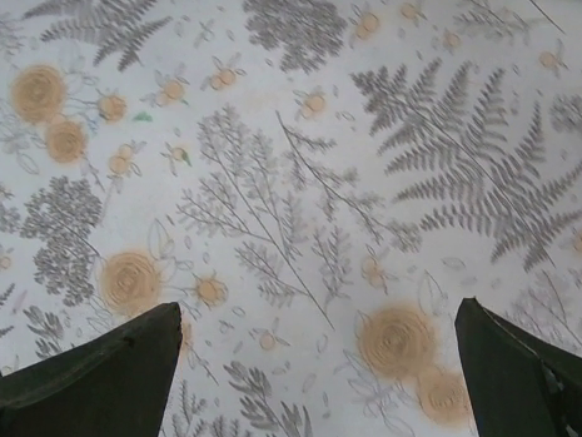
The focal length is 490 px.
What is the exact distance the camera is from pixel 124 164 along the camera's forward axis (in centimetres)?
33.0

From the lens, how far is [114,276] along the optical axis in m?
0.322

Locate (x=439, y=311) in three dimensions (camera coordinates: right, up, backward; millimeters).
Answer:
(87, -54, -278)

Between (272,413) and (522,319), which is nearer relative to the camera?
(522,319)

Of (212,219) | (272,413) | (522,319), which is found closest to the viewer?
(522,319)

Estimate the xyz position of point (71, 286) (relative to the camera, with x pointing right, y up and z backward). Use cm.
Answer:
(-14.3, -4.5, -32.7)

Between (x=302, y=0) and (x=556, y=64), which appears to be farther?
(x=302, y=0)

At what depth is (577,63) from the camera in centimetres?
28.1

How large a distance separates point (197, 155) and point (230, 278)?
81 mm

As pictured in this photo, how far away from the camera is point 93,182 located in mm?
333

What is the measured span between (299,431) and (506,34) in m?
0.267

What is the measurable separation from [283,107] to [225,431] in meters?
0.203

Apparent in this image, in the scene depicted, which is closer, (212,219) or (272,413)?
(272,413)

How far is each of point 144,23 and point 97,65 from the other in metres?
0.043

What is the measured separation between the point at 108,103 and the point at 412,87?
198 millimetres

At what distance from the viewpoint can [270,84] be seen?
1.041 ft

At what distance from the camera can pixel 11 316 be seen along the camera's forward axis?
0.333 m

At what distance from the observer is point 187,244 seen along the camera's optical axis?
31.5 cm

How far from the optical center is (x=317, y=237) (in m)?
0.299

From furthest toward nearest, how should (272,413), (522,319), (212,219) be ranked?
1. (212,219)
2. (272,413)
3. (522,319)

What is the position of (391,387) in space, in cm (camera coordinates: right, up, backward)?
(5.8, -9.9, -27.8)

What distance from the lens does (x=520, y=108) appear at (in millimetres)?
284

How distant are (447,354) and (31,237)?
278 mm
